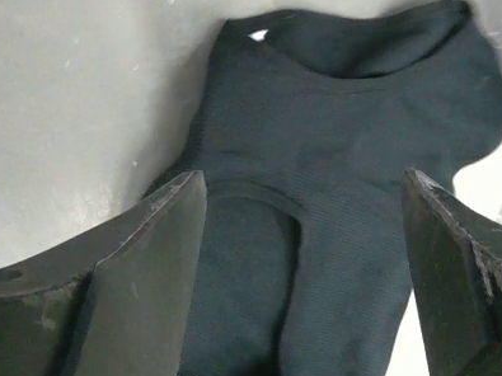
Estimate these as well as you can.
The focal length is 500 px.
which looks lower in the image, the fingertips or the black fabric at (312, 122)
In the image, the fingertips appear lower than the black fabric at (312, 122).
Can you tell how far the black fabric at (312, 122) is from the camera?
I'd estimate 27.3 cm.
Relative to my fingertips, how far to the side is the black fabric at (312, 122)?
0.6 cm right, roughly.
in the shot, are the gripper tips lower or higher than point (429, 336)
The gripper tips are higher in the shot.
